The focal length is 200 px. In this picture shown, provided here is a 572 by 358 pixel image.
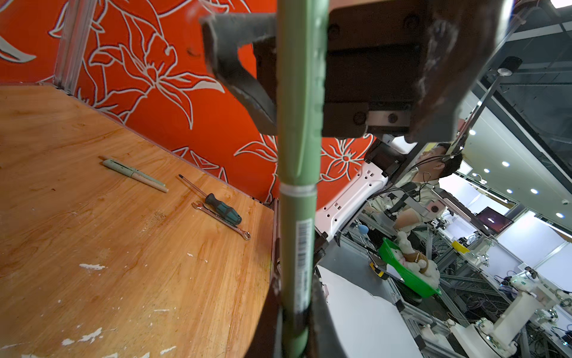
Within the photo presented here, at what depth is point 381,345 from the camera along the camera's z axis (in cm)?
50.9

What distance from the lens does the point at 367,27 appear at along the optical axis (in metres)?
0.109

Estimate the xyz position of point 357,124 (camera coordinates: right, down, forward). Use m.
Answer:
(0.041, -0.027, 0.123)

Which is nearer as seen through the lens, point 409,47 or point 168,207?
point 409,47

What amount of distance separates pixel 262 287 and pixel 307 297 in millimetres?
420

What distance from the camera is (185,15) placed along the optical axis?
0.568 meters

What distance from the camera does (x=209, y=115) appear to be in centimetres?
67.0

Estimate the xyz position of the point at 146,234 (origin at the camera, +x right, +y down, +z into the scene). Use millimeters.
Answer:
(-272, 110, 377)

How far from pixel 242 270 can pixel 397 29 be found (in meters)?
0.461

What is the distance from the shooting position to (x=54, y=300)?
0.810ft

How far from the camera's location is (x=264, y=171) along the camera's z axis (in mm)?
753

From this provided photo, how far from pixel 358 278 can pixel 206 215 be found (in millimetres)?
547

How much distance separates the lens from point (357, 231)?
1050mm

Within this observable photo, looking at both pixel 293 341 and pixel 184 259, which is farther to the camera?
pixel 184 259

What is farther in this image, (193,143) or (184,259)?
(193,143)

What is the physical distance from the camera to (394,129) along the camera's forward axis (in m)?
0.125

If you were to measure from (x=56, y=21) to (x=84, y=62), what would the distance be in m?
0.097
